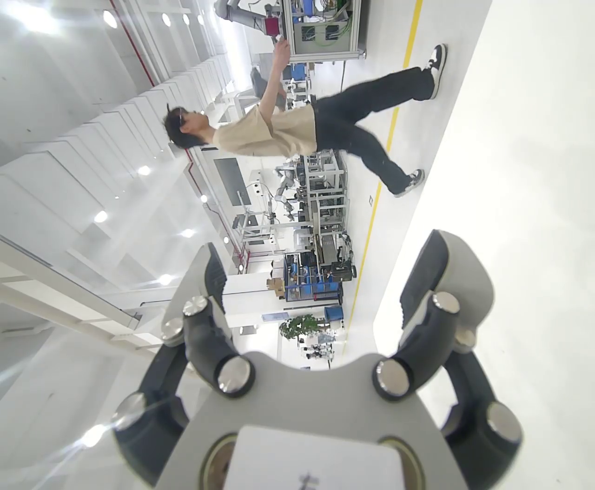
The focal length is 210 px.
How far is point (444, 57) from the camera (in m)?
1.250
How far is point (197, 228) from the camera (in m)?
4.883
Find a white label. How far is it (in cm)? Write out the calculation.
Location: (269, 458)
Endpoints: (232, 457), (399, 457)
Apparent size = 399 − 232 = 167 px
True size ≈ 3.4 cm
Depth = focal length × true size ÷ apparent size = 210 × 3.4 ÷ 167 = 4.3 cm
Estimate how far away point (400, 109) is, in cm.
187.7
